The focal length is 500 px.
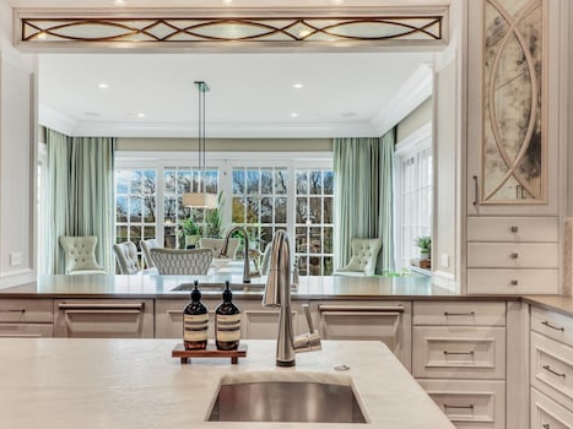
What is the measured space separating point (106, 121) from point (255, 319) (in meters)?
5.03

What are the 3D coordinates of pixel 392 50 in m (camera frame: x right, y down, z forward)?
(0.62, -0.96, 2.97)

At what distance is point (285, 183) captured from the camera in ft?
23.4

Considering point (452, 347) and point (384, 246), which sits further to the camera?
point (384, 246)

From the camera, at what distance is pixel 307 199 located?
23.5 feet

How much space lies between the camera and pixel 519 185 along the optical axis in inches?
107

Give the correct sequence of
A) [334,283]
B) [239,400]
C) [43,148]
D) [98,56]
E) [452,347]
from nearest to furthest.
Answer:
[239,400], [452,347], [334,283], [98,56], [43,148]

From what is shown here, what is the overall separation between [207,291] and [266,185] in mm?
4324

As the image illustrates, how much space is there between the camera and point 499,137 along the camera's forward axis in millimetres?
2716

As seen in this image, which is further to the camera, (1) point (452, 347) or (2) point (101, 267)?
(2) point (101, 267)

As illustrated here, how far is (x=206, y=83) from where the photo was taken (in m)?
4.89

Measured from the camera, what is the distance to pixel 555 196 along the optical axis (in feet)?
8.80

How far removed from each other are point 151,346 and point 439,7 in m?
2.50

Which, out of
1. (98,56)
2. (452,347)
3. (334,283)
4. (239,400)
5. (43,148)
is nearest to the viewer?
(239,400)

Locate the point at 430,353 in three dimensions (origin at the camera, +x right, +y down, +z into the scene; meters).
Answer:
(0.75, 0.73, 2.62)

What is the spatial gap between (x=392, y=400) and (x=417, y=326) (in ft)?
5.19

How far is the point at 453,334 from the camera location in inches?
103

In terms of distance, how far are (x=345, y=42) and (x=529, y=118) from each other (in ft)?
3.61

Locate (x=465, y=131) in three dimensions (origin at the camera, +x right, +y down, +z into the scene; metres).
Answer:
(0.97, -0.45, 2.72)

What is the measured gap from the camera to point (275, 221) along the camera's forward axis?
714 cm

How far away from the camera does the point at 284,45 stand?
2928mm

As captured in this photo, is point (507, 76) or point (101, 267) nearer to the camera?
point (507, 76)

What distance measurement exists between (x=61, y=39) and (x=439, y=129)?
2.34m
